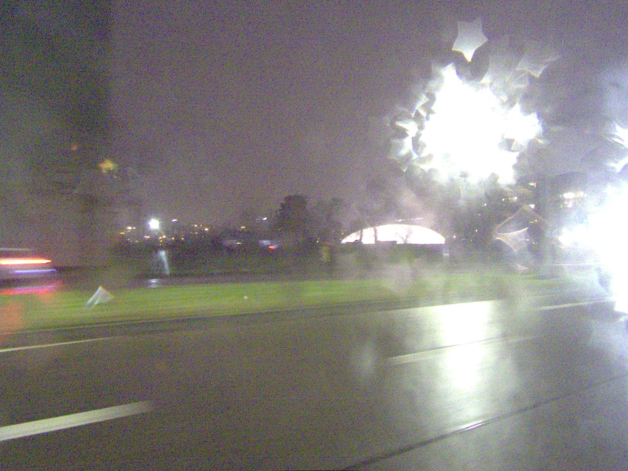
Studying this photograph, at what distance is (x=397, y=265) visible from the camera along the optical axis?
1063 inches

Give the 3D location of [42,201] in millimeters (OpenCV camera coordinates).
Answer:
(-16470, -1956, 23954)

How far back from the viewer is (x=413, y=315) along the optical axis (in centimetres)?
776

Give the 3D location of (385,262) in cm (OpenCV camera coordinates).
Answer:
(558, 205, 2992)

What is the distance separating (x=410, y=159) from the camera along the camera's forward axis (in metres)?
28.8

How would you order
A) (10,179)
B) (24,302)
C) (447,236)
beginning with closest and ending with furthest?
(24,302), (10,179), (447,236)

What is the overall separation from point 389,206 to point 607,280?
17106 mm

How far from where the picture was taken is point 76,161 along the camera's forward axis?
981 inches

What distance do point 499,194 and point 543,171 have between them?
847 inches

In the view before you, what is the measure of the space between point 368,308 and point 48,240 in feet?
77.4

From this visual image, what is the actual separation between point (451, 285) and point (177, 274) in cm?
1402

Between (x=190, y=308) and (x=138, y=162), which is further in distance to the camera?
(x=138, y=162)

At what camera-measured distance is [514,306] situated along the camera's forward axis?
346 inches

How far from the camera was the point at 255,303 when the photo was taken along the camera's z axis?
764 centimetres

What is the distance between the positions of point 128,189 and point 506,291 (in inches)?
690

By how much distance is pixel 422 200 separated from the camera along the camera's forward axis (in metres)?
29.6

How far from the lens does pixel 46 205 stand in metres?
24.1

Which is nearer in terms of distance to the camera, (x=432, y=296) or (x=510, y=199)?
(x=432, y=296)

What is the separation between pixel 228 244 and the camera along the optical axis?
52.2m

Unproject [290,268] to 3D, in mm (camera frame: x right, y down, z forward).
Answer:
(-1385, 1877, 22862)

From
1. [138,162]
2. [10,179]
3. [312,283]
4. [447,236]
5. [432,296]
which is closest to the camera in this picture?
[432,296]

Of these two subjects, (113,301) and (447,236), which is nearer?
(113,301)

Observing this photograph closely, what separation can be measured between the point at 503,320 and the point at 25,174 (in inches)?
1060
